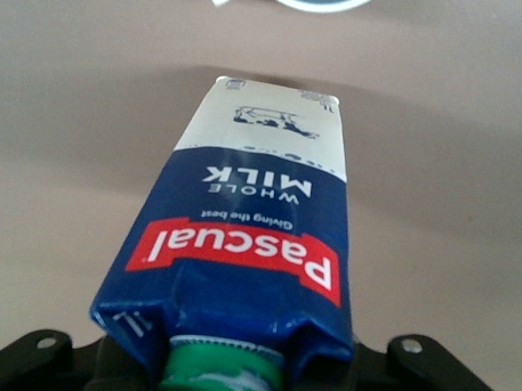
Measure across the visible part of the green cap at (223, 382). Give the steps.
Actual size ≈ 2.9 cm
Edges: (161, 382), (281, 382)
Size in the image = 281 - 161 = 120 px
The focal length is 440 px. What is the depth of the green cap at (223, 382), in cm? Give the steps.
Depth = focal length * actual size / size in the image = 440 * 2.9 / 120 = 10.6 cm
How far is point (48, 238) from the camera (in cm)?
39.1
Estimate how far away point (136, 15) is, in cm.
30.1
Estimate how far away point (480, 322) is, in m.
0.400
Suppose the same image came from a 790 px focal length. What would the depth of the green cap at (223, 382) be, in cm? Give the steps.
Depth = focal length * actual size / size in the image = 790 * 2.9 / 120 = 19.1 cm
